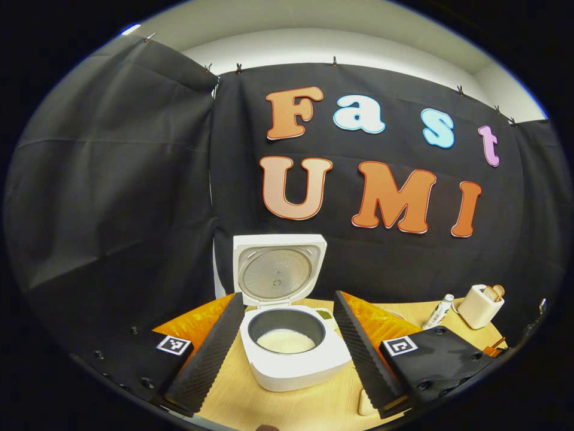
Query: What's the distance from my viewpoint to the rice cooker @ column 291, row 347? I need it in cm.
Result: 42.3
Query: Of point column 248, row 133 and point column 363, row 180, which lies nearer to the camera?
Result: point column 363, row 180
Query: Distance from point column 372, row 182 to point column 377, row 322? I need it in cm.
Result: 70.5
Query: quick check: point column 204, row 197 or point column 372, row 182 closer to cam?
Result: point column 372, row 182
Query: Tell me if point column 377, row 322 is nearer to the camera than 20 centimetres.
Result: Yes.
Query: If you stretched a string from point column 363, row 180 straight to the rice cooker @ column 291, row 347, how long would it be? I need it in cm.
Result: 71.4
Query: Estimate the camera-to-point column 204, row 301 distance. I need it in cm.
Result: 84.7
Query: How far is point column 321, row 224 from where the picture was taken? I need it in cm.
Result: 77.7
